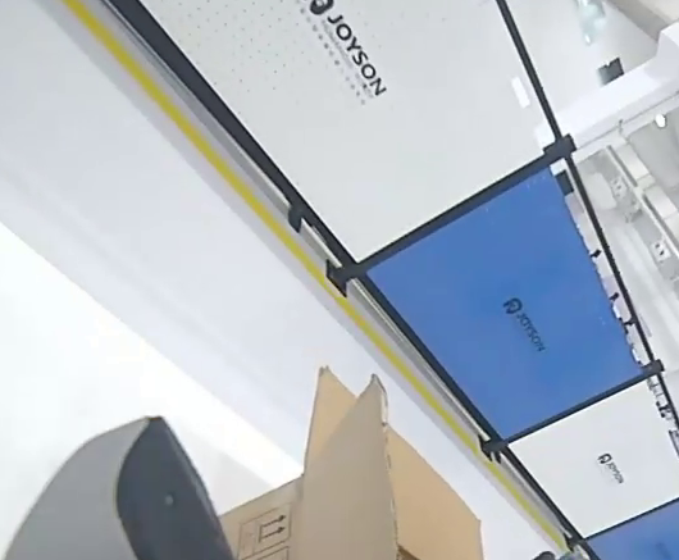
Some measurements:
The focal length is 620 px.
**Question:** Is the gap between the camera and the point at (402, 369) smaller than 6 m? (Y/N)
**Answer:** Y

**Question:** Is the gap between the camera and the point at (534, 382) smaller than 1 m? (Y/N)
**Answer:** N

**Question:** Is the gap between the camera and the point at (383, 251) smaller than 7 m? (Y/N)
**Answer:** Y

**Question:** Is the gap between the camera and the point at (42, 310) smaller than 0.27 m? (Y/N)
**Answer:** N

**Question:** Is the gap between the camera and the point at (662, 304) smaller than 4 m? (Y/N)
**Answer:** N

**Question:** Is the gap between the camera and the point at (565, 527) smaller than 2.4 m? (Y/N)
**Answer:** N

